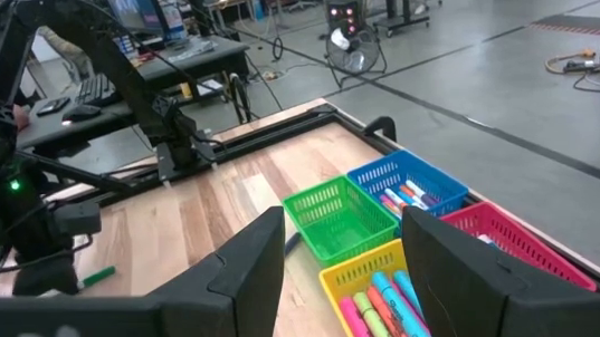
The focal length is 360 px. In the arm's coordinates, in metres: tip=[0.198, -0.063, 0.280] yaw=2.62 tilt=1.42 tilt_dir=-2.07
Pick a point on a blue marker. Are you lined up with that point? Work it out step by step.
Blue marker: pixel (412, 327)
Where the gripper would land if lowered straight down: below the image
Error right in the image ≈ 0.055 m
Error up in the image ≈ 0.145 m
Image right, in the arm's axes = (cos(yaw), sin(yaw)) = (cos(2.62), sin(2.62)) = (-0.867, 0.498)
Image up, in the arm's axes = (-sin(yaw), cos(yaw)) = (-0.498, -0.867)
Move = error right · image right + error up · image up = 0.055 · (-0.867, 0.498) + 0.145 · (-0.498, -0.867) = (-0.120, -0.098) m
New position = tip + move = (0.198, -0.063) + (-0.120, -0.098) = (0.078, -0.161) m
Length of the move = √((-0.120)² + (-0.098)²) = 0.155 m
Lined up (within 0.02 m)? 0.155 ≥ 0.02, so no
